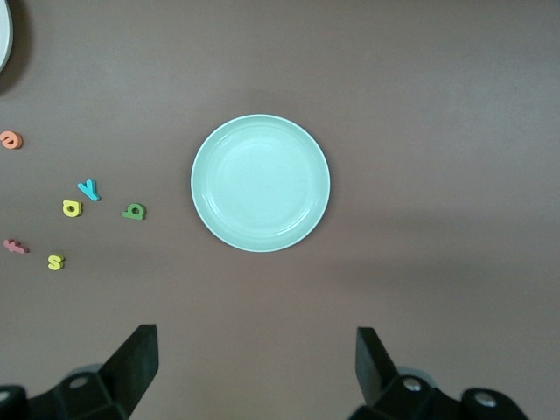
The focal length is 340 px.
- How far does the spot at 59,266 lie from the point of view of this shot? Answer in inches. No need to be exact.
- ~21 inches.
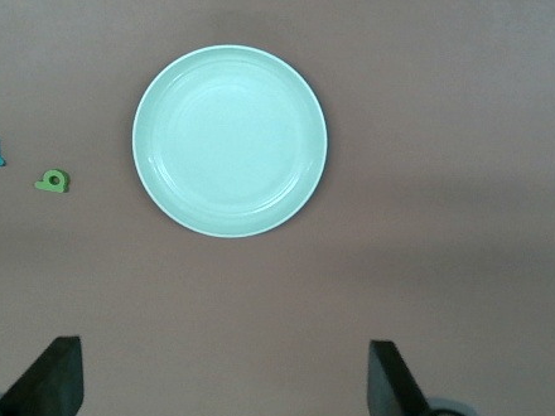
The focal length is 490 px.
- How far does the spot at 206,25 lie from the point of view of this shot? Answer in inches. No need to be exact.
- ~19 inches.
